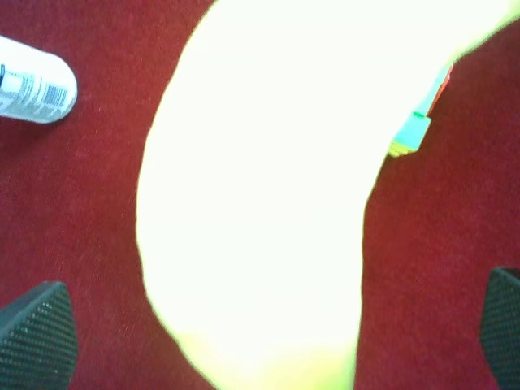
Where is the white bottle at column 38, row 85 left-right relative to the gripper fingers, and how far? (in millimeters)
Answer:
left 145 mm
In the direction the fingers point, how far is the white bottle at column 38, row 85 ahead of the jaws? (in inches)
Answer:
~9.0 in
